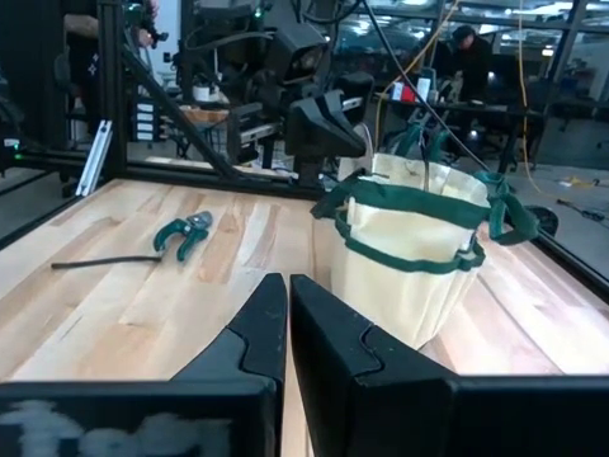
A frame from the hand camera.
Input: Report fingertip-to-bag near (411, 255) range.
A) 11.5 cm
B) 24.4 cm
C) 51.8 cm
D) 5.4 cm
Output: B) 24.4 cm
